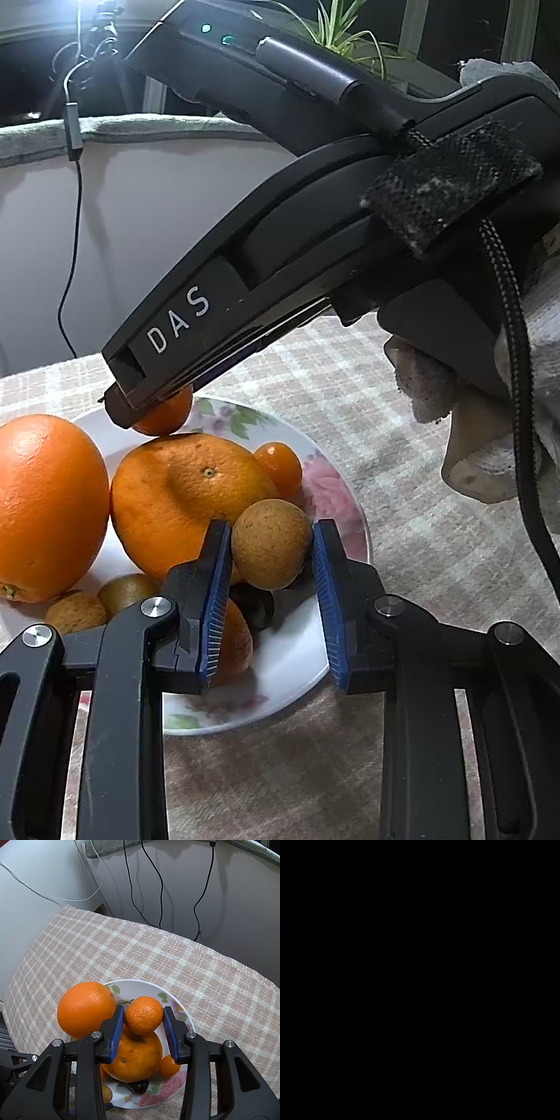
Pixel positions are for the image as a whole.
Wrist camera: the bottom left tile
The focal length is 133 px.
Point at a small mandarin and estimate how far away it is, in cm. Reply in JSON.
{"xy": [143, 1015], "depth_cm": 10.5}
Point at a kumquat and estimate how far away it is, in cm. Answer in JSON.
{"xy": [168, 1066], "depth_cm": 11.6}
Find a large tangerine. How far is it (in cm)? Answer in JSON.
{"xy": [134, 1057], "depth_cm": 10.8}
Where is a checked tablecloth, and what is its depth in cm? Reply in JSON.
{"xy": [162, 960], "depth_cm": 21.6}
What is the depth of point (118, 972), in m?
0.22
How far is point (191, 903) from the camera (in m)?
0.33
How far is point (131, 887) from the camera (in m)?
0.39
